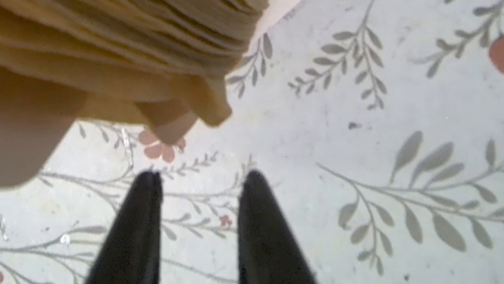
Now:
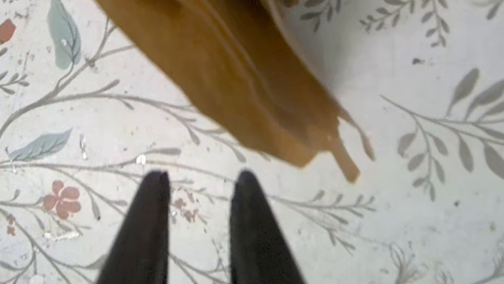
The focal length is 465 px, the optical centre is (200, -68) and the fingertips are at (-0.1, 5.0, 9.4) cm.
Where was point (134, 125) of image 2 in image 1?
[54, 202]
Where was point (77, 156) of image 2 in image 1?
out of view
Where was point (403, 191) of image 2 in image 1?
[348, 265]
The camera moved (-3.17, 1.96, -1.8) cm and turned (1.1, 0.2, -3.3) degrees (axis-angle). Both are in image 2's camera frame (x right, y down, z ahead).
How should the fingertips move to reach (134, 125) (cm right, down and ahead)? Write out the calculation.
Match in image 1: (54, 202)
Lens distortion: small
With the camera's turn undone = (54, 202) rotated by (-1.1, -0.2, 3.3) degrees = (35, 205)
Shift in x = 35 - 134 = -99 px
Pixels from centre = 35 - 200 = -165 px
Depth = (focal length * move right - pixels from centre * move ahead) / shift = (465 * (-3.17) - (-165) * (-1.8)) / (-99) = (-1474.05 - 297) / (-99) = -1771.05 / (-99) = 17.9 cm
Right of the camera ≈ -2.5 cm
Down from the camera ≈ 6.9 cm
Offset = (right, down, depth) - fingertips = (-2.5, 6.9, 17.9) - (-0.1, 5.0, 9.4) = (-2.4, 1.9, 8.5) cm
Between the fingers? no
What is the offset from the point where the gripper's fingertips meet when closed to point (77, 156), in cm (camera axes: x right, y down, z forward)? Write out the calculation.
Match in image 1: out of view, so can't triangulate
Estimated depth ≈ 18.6 cm
Right of the camera ≈ -4.9 cm
Down from the camera ≈ 8.4 cm
Offset = (right, down, depth) - fingertips = (-4.9, 8.4, 18.6) - (-0.1, 5.0, 9.4) = (-4.8, 3.4, 9.2) cm
Between the fingers? no
